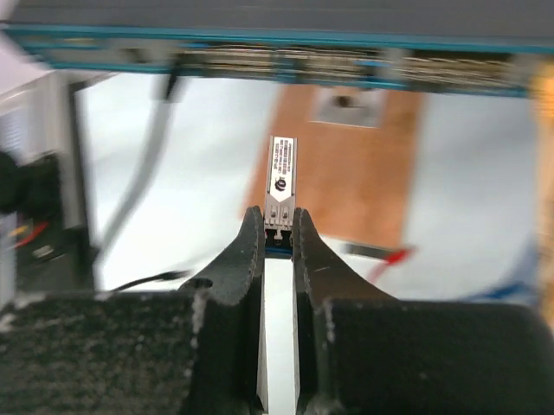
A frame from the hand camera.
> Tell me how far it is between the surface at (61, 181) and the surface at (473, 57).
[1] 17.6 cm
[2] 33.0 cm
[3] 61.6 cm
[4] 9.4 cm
[3]
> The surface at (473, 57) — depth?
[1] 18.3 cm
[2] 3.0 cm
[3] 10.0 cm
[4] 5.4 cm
[1]
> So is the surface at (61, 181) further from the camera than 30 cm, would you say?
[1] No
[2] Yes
[2]
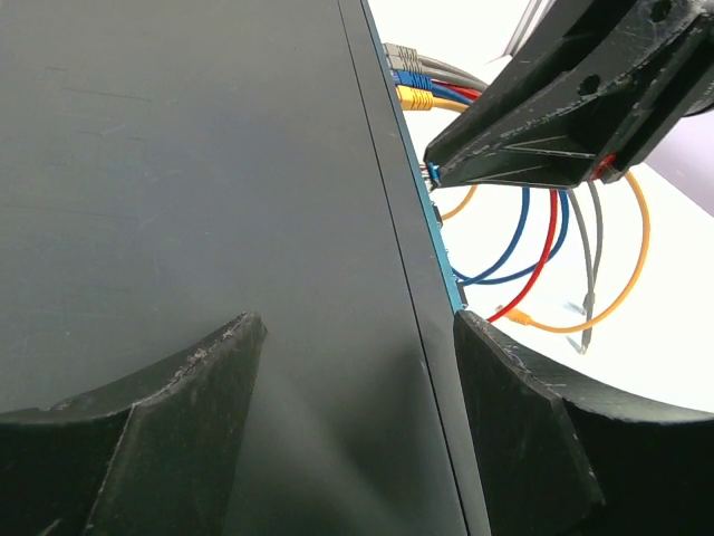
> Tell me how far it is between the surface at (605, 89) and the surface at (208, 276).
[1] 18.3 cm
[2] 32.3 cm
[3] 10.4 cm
[1]
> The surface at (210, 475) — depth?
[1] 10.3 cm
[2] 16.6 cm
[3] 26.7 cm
[1]
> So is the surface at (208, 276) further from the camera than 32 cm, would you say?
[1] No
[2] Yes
[1]
